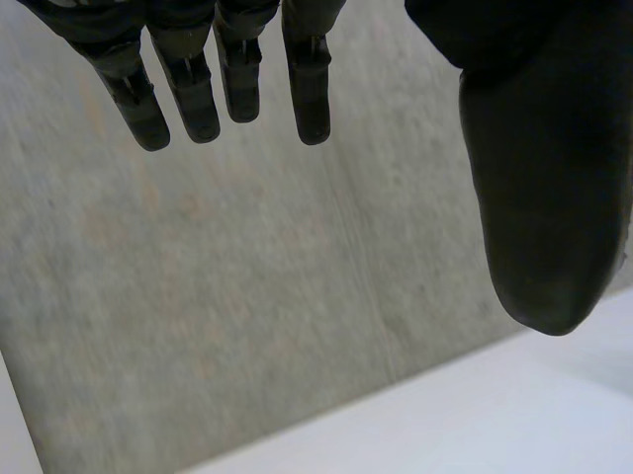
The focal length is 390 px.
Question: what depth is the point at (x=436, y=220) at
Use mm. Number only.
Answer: 719

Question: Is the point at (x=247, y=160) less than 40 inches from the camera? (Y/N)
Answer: Y

